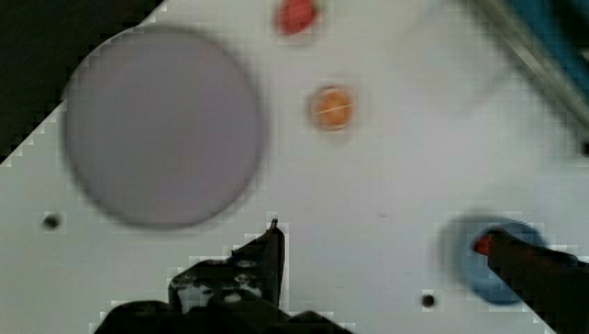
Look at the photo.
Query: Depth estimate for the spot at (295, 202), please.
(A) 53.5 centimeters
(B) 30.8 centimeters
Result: A
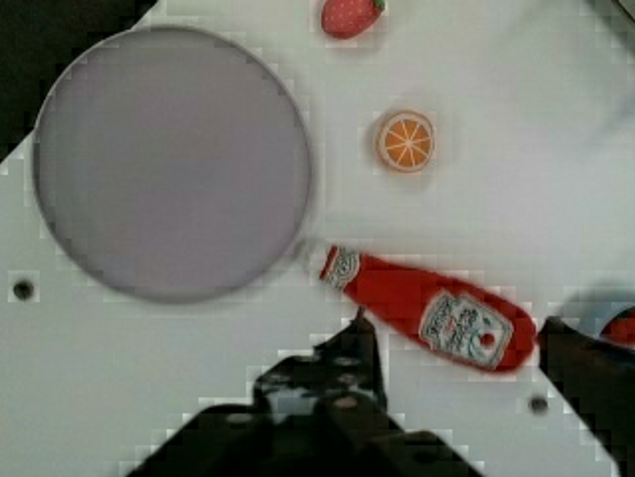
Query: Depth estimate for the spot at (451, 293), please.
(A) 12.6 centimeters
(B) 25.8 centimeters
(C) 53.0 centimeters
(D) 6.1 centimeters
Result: C
